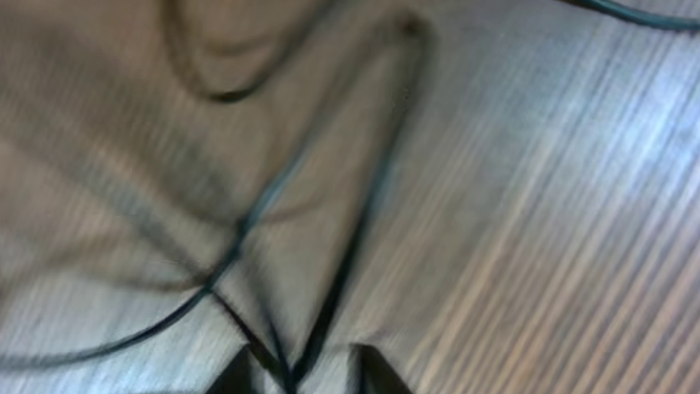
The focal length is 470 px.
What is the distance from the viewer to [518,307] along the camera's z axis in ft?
0.607

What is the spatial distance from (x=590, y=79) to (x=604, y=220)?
0.174 ft

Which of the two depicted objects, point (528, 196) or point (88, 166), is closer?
point (88, 166)

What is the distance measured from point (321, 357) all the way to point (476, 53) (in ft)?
0.414

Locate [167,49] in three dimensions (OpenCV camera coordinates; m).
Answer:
(-0.064, -0.051, 0.157)

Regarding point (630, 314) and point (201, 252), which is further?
point (630, 314)

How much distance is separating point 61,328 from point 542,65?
0.663ft

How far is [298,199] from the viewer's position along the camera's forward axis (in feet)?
0.556

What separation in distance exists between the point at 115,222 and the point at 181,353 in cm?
5.5

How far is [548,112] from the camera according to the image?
17.6cm

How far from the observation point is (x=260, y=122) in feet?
0.538

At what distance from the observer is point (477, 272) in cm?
18.1

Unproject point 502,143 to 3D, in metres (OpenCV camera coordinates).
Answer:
(0.055, -0.020, 0.175)

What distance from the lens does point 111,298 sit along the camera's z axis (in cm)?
16.6

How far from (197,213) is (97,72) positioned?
0.060 meters

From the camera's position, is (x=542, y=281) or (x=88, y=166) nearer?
(x=88, y=166)

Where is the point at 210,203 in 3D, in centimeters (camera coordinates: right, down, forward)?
(-5.1, 0.2, 16.6)

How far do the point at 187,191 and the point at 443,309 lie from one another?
106 mm

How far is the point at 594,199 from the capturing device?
0.599 ft

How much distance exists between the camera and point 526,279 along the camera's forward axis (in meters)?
0.184

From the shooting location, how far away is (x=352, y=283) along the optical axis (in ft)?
0.578
